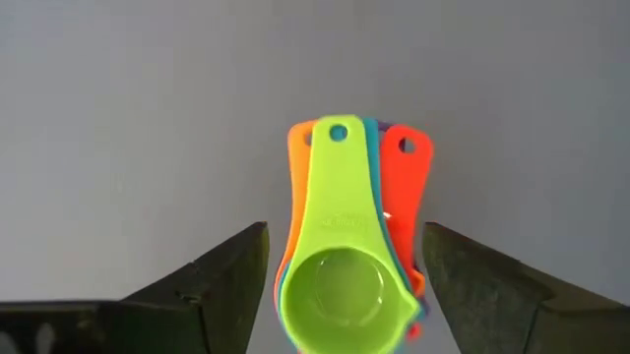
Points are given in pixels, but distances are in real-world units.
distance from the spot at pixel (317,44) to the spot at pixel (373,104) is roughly 2.3 in
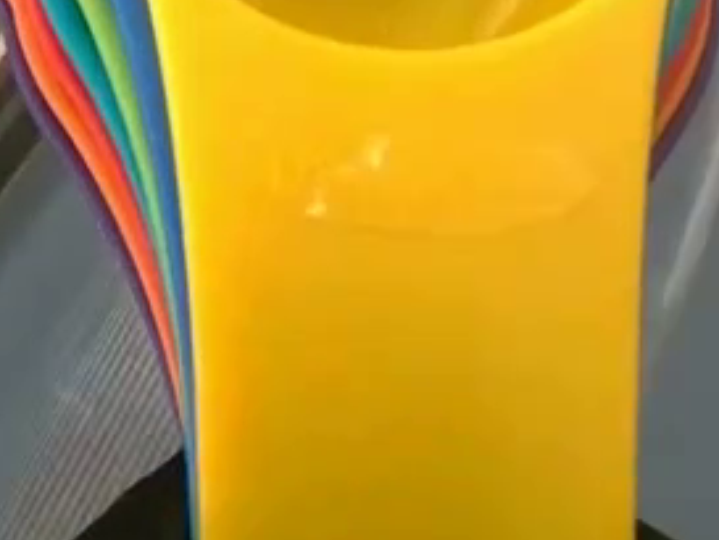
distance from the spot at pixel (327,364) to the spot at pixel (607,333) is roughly 0.9 in
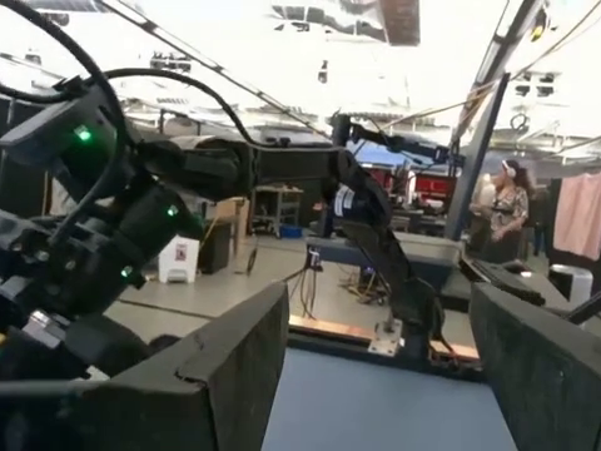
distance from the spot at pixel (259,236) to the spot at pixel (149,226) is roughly 232.4 in
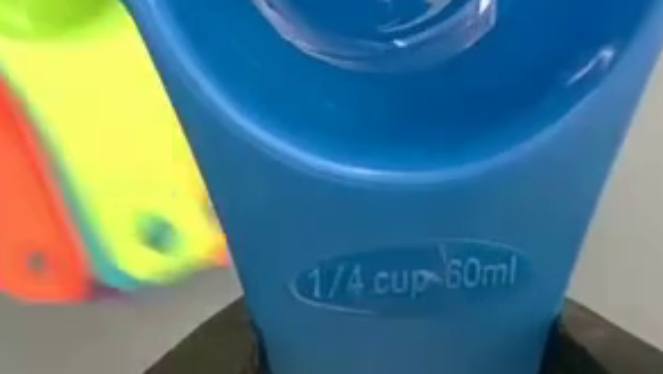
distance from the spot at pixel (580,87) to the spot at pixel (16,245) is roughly 7.3 in
